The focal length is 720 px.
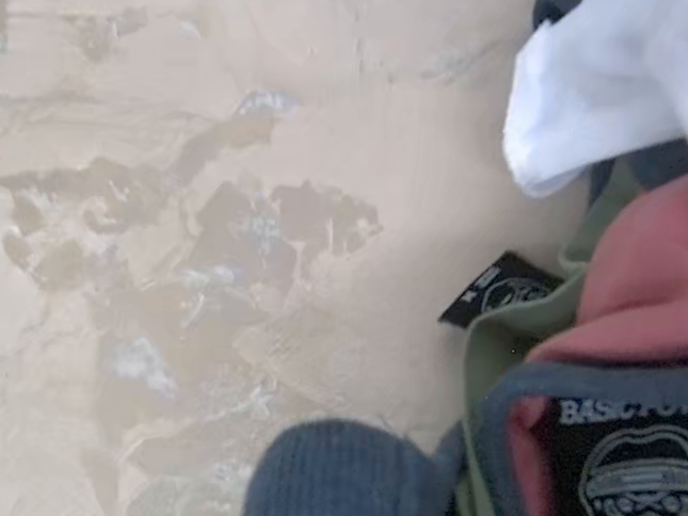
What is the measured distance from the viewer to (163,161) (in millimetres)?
255

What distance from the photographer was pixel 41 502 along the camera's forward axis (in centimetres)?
19.9

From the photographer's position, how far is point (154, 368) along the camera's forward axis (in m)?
0.219

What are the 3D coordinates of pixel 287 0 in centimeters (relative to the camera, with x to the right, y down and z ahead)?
(-2.4, -9.3, 29.1)

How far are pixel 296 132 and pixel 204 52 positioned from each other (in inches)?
2.02

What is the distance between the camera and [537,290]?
22.3 centimetres

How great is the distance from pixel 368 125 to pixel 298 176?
0.032 meters

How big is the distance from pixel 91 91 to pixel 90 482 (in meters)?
0.140

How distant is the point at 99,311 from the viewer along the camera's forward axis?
0.228 meters

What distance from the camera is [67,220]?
244 millimetres

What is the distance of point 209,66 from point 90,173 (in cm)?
5.9

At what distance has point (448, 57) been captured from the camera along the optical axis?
0.276 metres

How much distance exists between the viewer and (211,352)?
0.221 metres

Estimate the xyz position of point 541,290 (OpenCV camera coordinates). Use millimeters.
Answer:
(59, 10, 223)

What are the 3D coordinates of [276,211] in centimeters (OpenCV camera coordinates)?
(-2.4, -1.4, 24.5)

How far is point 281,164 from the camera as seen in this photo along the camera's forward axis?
0.834ft

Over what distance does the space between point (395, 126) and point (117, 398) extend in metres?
0.129
